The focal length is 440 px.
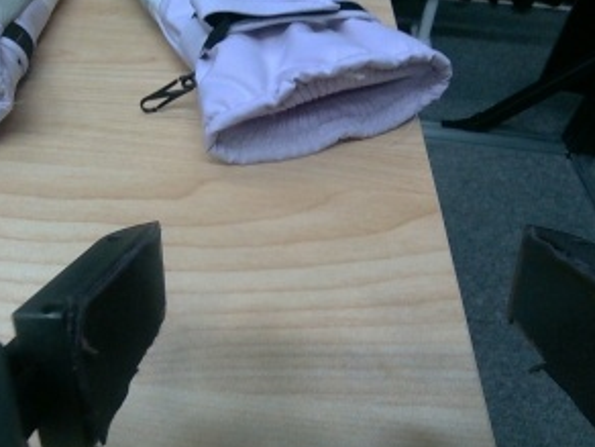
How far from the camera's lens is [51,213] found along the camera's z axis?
0.16 meters

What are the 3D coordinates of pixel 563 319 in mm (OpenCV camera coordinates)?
(47, 17, 78)

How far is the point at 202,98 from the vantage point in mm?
178

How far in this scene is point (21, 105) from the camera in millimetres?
205

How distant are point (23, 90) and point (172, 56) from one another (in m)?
0.08

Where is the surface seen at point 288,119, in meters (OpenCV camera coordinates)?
(-0.004, -0.043, 0.183)

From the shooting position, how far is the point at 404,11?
1825mm

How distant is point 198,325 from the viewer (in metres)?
0.13

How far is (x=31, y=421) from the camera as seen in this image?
0.207 ft

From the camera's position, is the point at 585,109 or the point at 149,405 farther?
the point at 585,109

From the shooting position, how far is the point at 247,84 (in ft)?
0.57

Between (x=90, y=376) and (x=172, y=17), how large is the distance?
20.3 cm

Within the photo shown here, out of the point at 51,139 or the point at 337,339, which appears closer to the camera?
the point at 337,339

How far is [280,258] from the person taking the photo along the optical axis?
0.15 meters

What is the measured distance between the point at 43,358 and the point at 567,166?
1.41m

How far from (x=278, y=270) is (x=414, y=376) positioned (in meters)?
0.05

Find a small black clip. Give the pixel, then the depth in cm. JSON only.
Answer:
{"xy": [168, 92], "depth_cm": 21.0}
